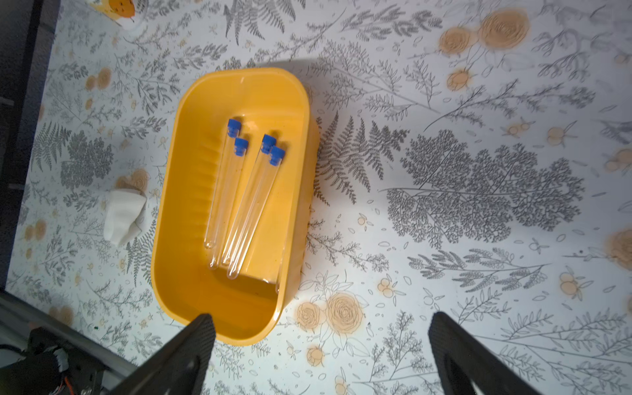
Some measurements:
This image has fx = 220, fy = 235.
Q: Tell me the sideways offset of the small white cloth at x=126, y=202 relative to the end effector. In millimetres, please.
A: 319 millimetres left
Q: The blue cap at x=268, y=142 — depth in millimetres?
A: about 269 millimetres
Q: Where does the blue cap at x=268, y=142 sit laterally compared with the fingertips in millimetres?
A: 63 millimetres left
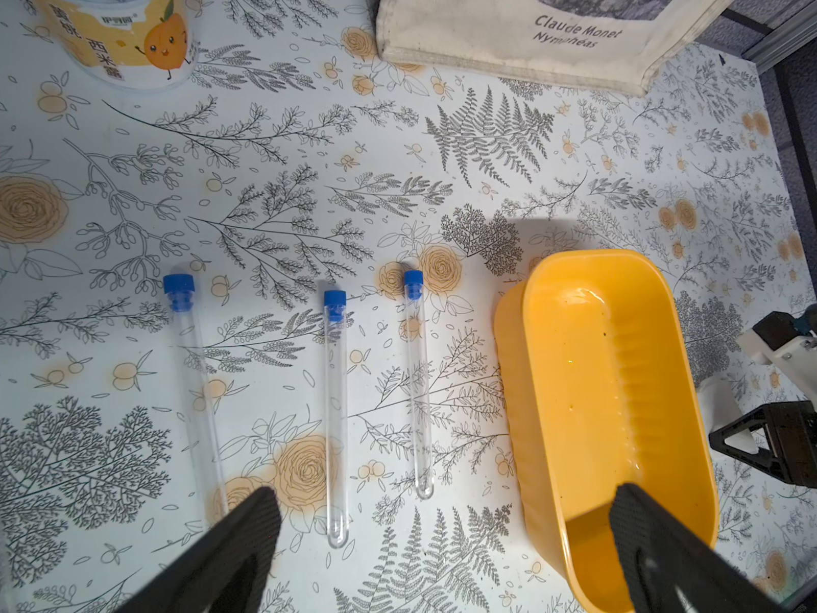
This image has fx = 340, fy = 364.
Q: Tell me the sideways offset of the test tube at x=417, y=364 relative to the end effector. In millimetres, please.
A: 19 millimetres left
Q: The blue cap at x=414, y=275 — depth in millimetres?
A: about 271 millimetres
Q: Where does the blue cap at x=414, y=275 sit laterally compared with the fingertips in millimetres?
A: 21 millimetres left
